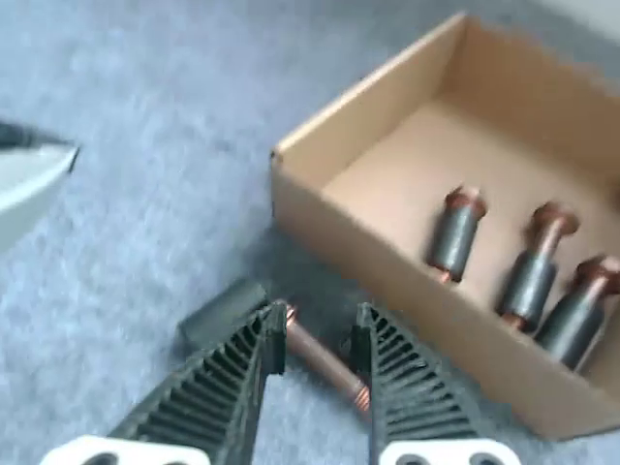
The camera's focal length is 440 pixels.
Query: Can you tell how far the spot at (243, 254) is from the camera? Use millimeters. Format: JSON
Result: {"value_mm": 204}
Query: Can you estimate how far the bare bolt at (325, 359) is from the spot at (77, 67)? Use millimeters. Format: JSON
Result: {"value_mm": 236}
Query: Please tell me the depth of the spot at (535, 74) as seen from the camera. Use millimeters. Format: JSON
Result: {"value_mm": 234}
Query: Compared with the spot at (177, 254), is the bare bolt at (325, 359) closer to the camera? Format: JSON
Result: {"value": true}
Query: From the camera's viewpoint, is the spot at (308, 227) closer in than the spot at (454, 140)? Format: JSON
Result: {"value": true}
